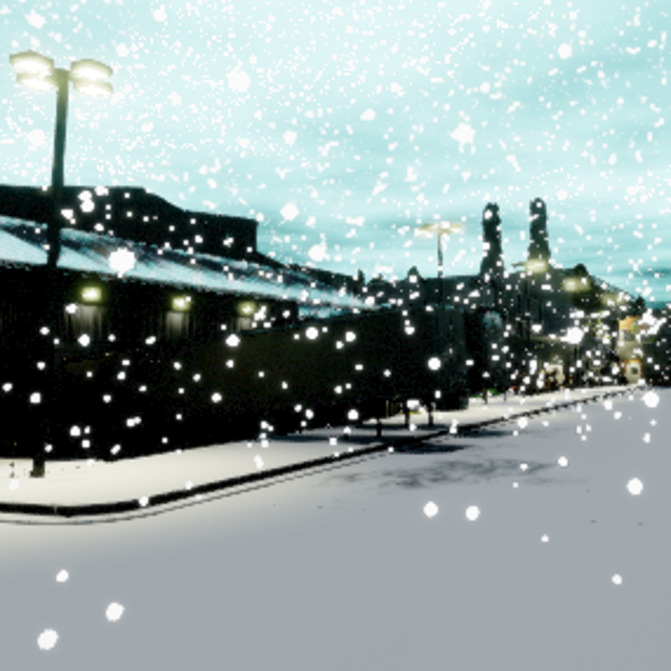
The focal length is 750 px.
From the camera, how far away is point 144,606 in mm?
9454

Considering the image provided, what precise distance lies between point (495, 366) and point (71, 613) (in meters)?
21.1

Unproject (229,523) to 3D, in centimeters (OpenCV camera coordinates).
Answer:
(-166, 317, 1401)

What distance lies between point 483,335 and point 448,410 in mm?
12788

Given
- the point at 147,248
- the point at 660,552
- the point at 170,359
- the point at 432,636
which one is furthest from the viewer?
the point at 147,248

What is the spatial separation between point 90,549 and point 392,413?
2975 centimetres

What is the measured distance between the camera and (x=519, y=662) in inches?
269

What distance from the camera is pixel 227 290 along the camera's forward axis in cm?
3002

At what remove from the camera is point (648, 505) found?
1355cm

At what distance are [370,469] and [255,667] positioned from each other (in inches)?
516

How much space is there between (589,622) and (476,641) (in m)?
1.23

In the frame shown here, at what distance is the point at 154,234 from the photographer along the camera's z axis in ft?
117

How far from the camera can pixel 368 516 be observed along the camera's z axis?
14.0 metres

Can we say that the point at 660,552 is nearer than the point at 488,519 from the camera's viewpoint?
Yes

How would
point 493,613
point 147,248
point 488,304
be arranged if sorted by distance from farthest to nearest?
1. point 488,304
2. point 147,248
3. point 493,613

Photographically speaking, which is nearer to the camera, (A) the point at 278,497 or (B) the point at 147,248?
(A) the point at 278,497

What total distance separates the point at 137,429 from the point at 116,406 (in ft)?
3.80

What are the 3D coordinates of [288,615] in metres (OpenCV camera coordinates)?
(-0.40, 2.95, 8.70)

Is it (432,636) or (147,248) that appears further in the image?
(147,248)

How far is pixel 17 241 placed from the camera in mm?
25501

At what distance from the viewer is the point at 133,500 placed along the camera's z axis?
50.7 feet

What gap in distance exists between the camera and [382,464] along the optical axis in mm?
21130

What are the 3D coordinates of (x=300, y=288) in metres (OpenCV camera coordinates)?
(-1.46, -2.45, 38.08)
